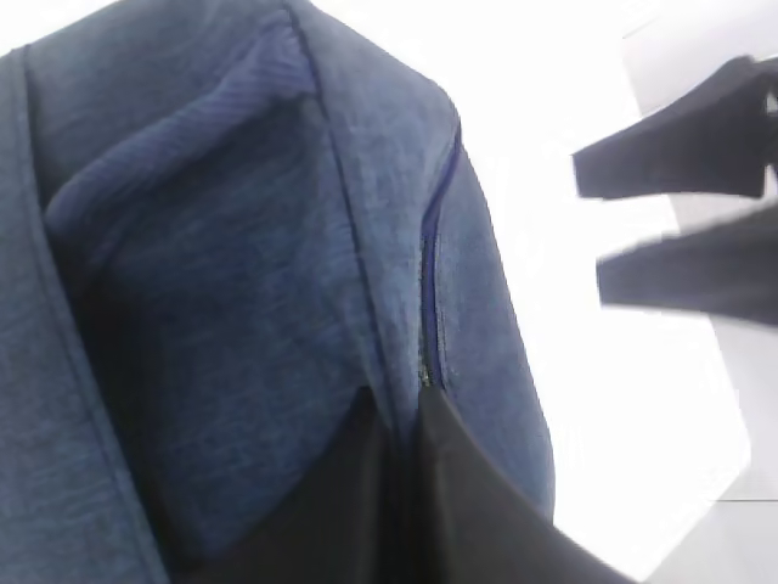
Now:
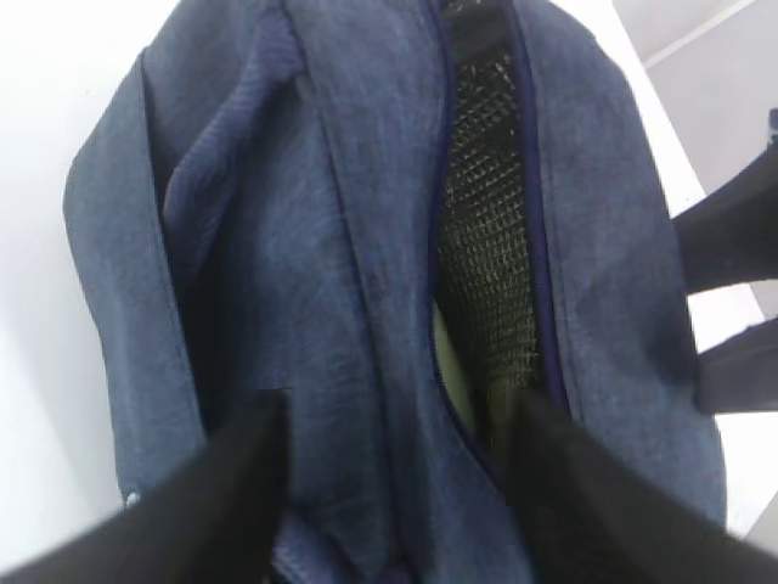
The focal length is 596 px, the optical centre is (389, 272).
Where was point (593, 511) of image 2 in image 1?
on the gripper
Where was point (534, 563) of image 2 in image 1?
on the gripper
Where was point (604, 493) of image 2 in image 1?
on the gripper
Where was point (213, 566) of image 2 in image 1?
on the gripper
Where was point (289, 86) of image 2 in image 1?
moved
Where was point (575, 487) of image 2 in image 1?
on the gripper
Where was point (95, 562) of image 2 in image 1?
on the gripper
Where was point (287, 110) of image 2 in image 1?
moved
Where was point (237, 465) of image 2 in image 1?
on the gripper
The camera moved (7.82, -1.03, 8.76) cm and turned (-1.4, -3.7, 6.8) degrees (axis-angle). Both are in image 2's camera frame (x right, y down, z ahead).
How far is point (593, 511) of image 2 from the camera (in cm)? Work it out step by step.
Match in image 1: it moves with the camera, so can't triangulate
Depth by eye ≈ 7.6 cm
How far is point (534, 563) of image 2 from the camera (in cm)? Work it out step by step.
Match in image 1: it moves with the camera, so can't triangulate
Depth by eye ≈ 10.5 cm
